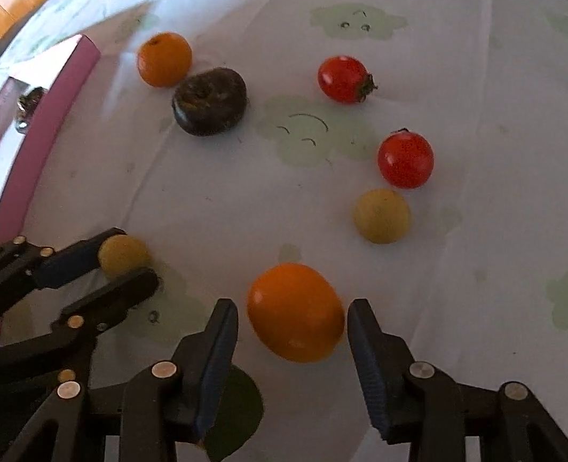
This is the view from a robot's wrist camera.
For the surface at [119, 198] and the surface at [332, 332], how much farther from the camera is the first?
6.9 cm.

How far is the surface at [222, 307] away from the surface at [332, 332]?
4.1 cm.

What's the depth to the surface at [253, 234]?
15.6 cm.

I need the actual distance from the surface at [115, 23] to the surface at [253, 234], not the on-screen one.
30.4 cm.

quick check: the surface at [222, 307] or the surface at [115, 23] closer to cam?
The surface at [222, 307].

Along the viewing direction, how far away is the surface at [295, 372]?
13.2 cm.

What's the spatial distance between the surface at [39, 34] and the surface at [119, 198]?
49.8 cm.

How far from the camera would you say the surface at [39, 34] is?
37.5 cm.

